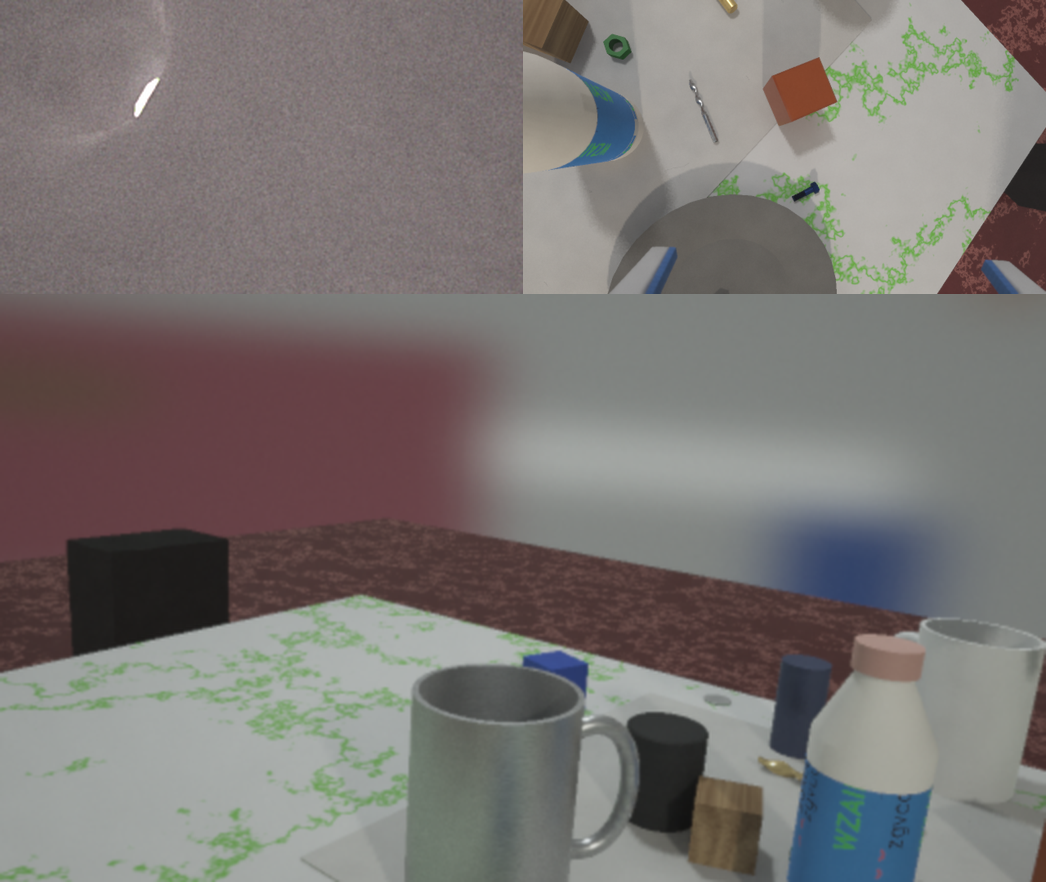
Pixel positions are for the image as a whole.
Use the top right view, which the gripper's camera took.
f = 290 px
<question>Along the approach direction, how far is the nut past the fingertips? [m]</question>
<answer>0.170</answer>
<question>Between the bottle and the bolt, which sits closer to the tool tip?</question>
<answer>bottle</answer>
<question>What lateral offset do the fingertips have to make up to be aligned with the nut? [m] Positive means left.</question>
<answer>0.154</answer>
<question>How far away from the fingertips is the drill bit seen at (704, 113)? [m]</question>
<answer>0.184</answer>
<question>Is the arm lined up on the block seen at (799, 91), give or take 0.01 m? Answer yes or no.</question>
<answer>No</answer>
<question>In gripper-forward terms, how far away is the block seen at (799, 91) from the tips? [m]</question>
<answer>0.140</answer>
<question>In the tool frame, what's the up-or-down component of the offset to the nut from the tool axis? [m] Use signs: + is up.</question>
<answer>0.051</answer>
